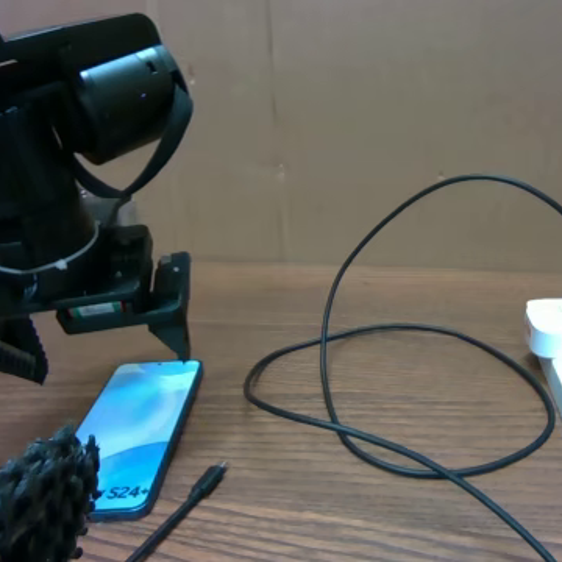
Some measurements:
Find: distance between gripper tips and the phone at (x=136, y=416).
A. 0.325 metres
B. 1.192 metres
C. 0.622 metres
A.
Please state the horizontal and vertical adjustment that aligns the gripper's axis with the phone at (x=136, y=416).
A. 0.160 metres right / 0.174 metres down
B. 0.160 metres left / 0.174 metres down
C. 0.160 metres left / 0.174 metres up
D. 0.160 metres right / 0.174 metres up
B.
